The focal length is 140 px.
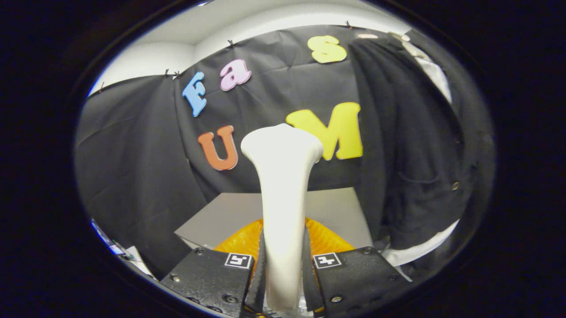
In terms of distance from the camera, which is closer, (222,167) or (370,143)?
(370,143)

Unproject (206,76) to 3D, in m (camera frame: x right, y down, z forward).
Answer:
(-0.523, -0.631, 0.638)

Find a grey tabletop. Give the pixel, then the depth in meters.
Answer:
(336, 212), 0.342 meters

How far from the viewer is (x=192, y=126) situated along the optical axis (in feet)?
2.594

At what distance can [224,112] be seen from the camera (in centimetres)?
71.0

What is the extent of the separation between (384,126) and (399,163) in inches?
3.34

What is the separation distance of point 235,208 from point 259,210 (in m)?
0.091

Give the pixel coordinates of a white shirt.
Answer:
(431,73)

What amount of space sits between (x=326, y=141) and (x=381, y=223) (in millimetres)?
480

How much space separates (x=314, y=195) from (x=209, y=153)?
0.720m

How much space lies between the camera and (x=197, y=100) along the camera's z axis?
27.84 inches

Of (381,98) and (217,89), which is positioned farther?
(217,89)

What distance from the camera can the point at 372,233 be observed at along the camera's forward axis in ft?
0.831

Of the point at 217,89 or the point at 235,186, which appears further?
the point at 235,186

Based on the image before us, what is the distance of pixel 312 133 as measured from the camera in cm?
65.4

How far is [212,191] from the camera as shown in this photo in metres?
0.906

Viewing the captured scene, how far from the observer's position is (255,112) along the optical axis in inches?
26.85

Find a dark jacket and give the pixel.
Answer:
(415,145)

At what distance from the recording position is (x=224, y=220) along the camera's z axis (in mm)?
362

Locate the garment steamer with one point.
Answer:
[282, 207]

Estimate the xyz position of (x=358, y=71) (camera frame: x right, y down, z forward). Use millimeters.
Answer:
(144, -209, 202)
